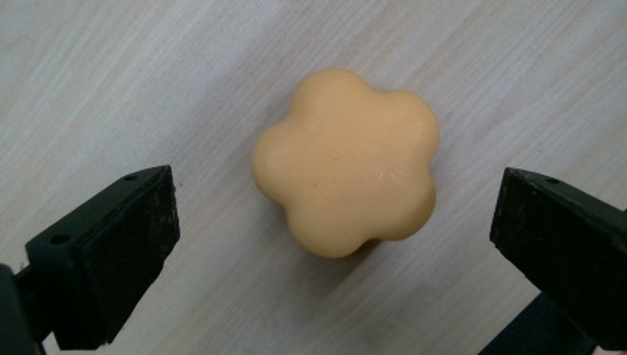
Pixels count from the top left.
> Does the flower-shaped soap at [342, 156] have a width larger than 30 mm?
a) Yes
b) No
a)
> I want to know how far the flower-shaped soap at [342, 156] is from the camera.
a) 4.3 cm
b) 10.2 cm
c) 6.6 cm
b)
